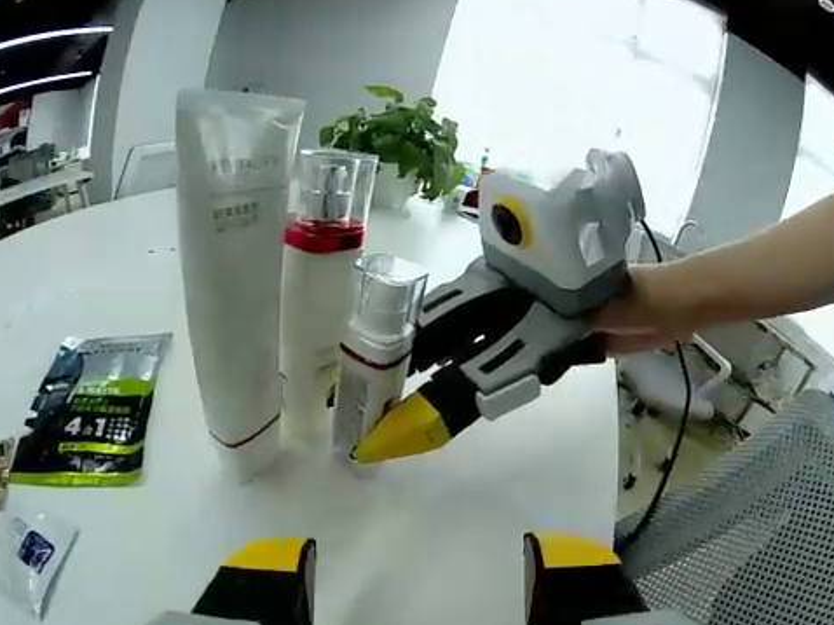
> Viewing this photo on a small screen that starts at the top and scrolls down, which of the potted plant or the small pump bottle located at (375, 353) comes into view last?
the small pump bottle
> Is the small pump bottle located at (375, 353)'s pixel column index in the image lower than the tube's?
no
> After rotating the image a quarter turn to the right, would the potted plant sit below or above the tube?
below
